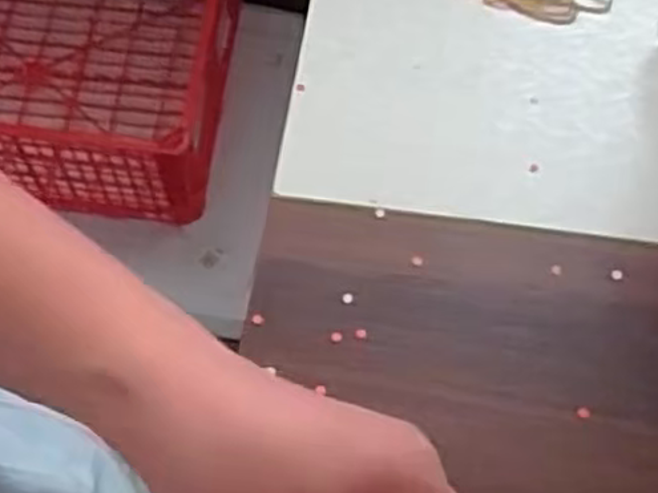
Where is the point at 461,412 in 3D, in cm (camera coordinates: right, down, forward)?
(6.6, 8.2, 43.2)

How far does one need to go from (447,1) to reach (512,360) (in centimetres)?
25.2

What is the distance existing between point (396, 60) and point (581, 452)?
0.846 feet

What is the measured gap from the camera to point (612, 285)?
18.43 inches

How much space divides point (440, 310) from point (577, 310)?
0.071 meters

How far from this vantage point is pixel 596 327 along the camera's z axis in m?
0.455

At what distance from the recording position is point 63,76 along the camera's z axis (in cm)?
107.8

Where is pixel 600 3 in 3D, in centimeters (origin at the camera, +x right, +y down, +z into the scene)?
(17.3, -15.4, 58.0)

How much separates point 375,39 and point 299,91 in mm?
63

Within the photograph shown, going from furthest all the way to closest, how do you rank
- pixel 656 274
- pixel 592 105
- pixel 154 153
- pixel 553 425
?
pixel 154 153, pixel 592 105, pixel 656 274, pixel 553 425

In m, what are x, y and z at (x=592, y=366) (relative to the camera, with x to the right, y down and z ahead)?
(0.133, 0.061, 0.444)

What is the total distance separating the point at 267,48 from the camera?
3.784 feet

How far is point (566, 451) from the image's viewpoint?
42.3 centimetres

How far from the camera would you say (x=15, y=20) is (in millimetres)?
1160

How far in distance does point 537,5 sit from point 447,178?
0.504ft

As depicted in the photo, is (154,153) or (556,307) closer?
(556,307)

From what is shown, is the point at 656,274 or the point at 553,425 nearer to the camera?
the point at 553,425

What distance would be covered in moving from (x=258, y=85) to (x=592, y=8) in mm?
652

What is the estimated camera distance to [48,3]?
3.748 ft

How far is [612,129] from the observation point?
0.524 meters

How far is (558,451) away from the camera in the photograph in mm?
422

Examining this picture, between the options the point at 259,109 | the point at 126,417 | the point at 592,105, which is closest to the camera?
the point at 126,417

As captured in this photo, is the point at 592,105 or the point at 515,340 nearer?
the point at 515,340
